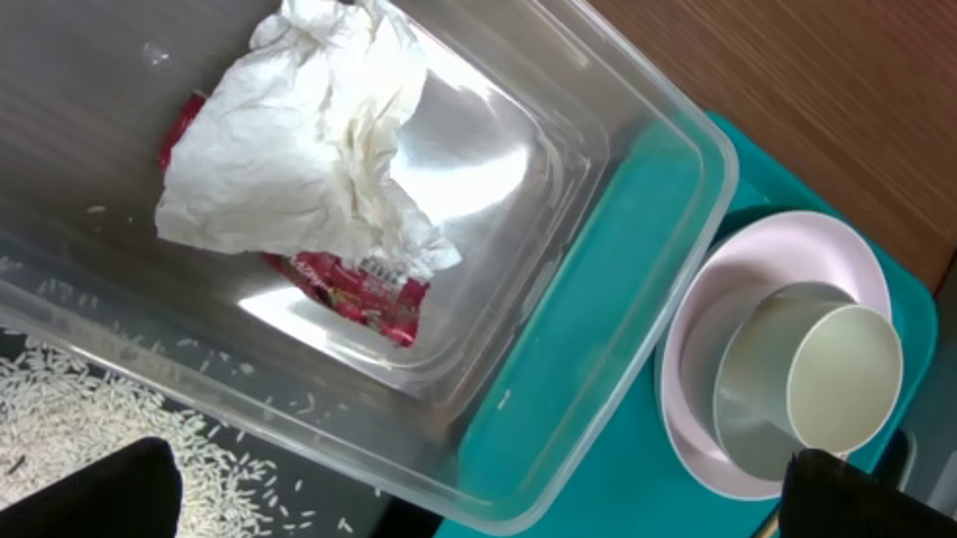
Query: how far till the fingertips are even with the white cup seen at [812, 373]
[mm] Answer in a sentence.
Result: For the fingertips to be even with the white cup seen at [812, 373], the arm must advance 183 mm.
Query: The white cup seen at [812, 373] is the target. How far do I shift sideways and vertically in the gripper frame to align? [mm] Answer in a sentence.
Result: Aligning the claw with the white cup seen at [812, 373] in the gripper's frame takes 164 mm right and 120 mm down.
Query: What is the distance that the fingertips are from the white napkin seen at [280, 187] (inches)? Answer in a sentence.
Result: The white napkin seen at [280, 187] sits 7.4 in from the gripper's fingertips.
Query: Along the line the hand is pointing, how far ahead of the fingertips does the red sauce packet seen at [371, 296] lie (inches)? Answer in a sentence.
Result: The axial distance from the jaws to the red sauce packet seen at [371, 296] is 6.7 in.
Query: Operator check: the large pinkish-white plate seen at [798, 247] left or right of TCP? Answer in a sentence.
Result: To grasp the large pinkish-white plate seen at [798, 247], the jaws have to slide right.
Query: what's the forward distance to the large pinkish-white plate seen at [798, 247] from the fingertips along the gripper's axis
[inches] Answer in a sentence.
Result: The approach depth from the fingertips to the large pinkish-white plate seen at [798, 247] is about 11.3 in.
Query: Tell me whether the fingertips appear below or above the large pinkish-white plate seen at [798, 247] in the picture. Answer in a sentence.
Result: The fingertips appear below the large pinkish-white plate seen at [798, 247] in the picture.
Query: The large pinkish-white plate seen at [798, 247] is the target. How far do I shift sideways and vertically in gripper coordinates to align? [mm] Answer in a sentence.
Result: To line the gripper up with the large pinkish-white plate seen at [798, 247] in its own frame, it should move 199 mm right and 101 mm down.
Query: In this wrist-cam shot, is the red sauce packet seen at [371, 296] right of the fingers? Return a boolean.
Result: false
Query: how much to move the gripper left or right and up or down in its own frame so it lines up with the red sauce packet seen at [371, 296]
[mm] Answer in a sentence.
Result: The alignment correction needed for the red sauce packet seen at [371, 296] in the tool frame is 49 mm left and 69 mm down.
